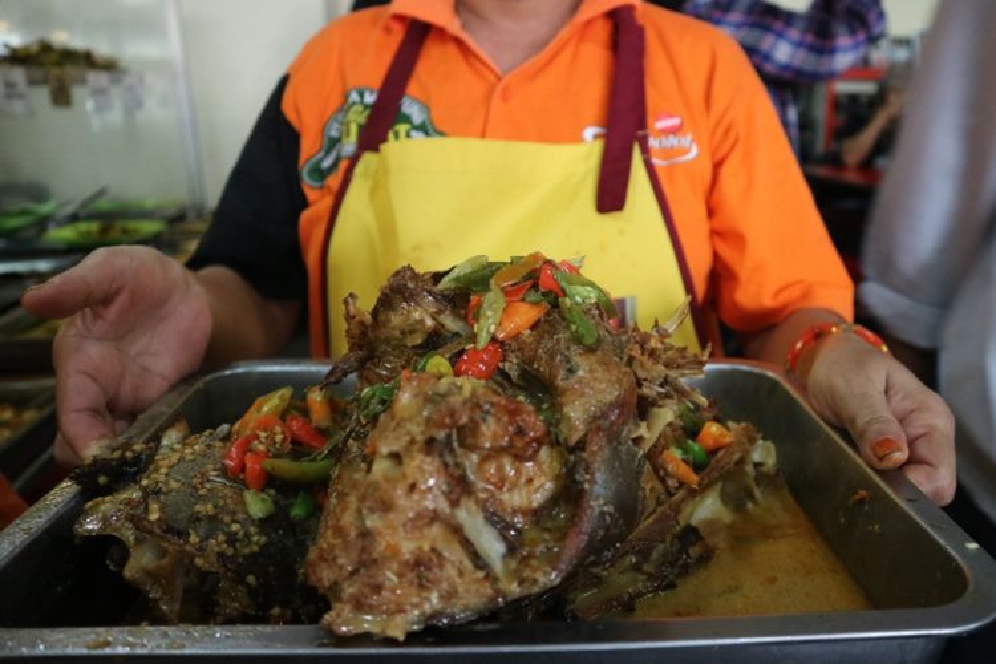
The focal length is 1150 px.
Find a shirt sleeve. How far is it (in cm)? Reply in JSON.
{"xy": [764, 214], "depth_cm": 92.3}
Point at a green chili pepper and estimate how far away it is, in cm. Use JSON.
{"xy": [299, 470], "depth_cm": 66.1}
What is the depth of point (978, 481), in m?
0.92
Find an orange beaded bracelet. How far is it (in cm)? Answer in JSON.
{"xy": [828, 331], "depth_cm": 83.1}
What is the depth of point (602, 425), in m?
0.60
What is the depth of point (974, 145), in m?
0.93
